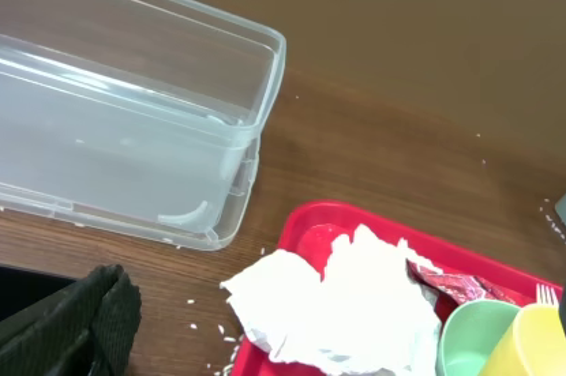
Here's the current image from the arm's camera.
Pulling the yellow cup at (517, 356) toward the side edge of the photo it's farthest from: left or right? Left.
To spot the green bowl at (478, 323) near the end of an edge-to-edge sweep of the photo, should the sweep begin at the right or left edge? Left.
